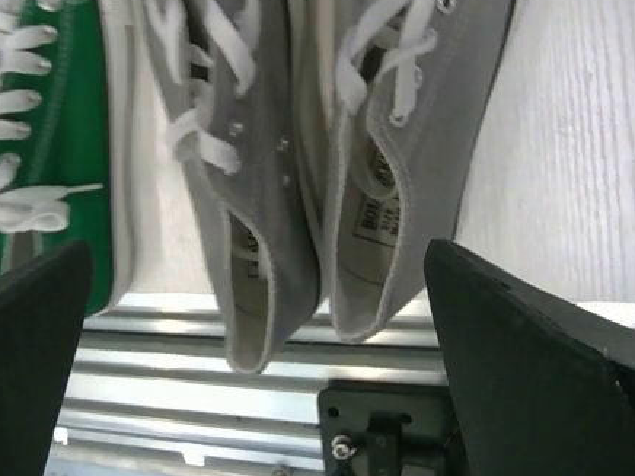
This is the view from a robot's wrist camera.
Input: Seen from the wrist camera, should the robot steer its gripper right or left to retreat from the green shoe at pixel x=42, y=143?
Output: Right
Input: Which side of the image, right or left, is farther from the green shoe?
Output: Right
